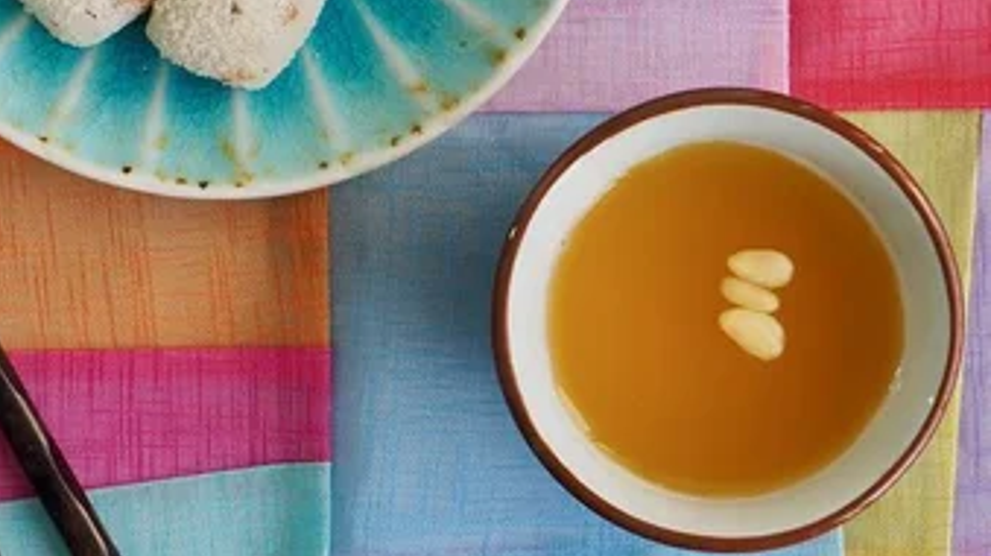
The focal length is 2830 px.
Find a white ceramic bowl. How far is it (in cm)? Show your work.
Pixel: (846, 174)
Edge pixels: (495, 308), (963, 332)
Apparent size = sqrt((963 - 495)^2 + (332 - 308)^2) = 469 px
Real size ≈ 8.4 cm
Depth = focal length * real size / apparent size = 2830 * 8.4 / 469 = 50.7 cm
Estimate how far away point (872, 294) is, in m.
0.51
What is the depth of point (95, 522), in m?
0.53
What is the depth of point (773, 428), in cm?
51.5
